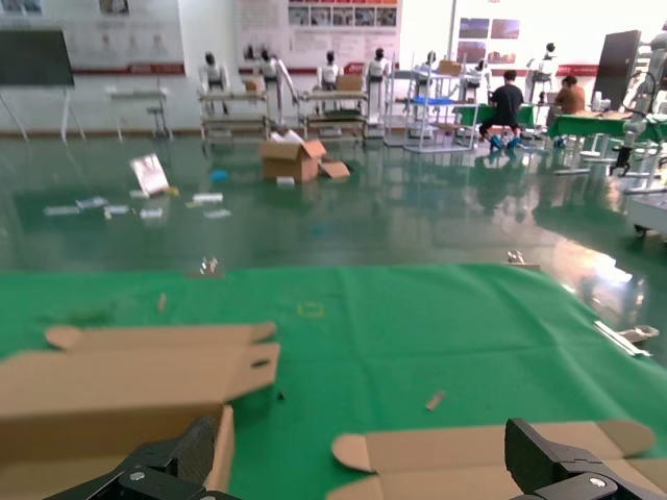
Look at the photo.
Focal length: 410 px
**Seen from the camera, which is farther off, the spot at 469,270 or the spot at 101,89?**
The spot at 101,89.

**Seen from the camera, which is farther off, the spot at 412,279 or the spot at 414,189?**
The spot at 414,189.

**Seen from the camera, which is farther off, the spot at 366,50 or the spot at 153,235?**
The spot at 366,50.

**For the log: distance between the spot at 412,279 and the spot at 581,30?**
749 centimetres.

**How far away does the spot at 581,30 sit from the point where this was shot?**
625 centimetres.

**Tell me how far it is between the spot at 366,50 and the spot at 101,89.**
425 centimetres.

